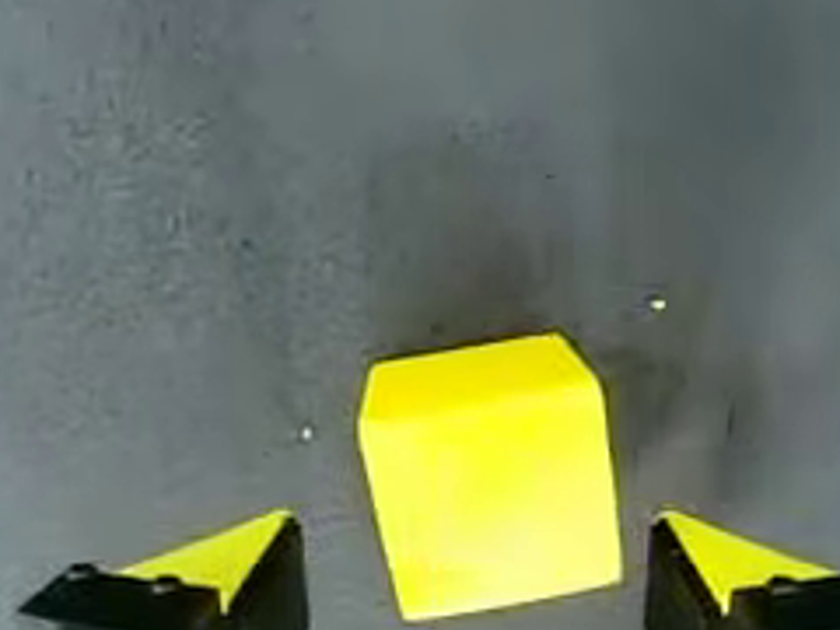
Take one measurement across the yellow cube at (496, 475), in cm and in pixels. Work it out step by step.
Real size ≈ 2.9 cm
Opposite edges: (373, 496), (611, 456)
Size in pixels = √((611 - 373)² + (496 - 456)²) = 241 px
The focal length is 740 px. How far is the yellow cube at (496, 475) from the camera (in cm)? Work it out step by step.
Distance = focal length · real size / size in pixels = 740 · 2.9 / 241 = 8.9 cm
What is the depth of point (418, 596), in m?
0.09
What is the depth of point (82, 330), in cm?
11.0
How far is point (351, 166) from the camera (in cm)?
11.1
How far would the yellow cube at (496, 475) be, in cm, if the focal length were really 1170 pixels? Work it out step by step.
Distance = focal length · real size / size in pixels = 1170 · 2.9 / 241 = 14.1 cm
